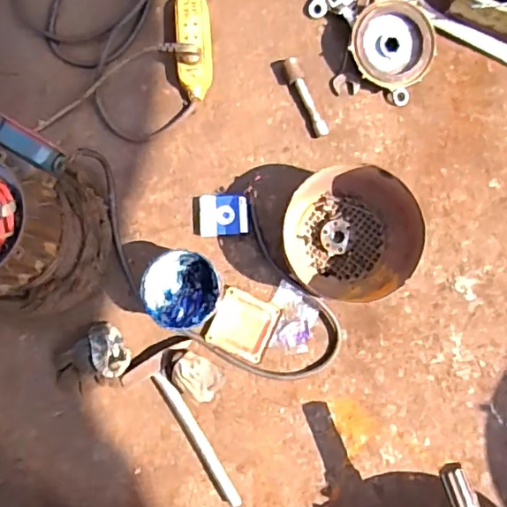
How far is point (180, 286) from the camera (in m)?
0.838
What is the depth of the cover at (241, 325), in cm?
91.8
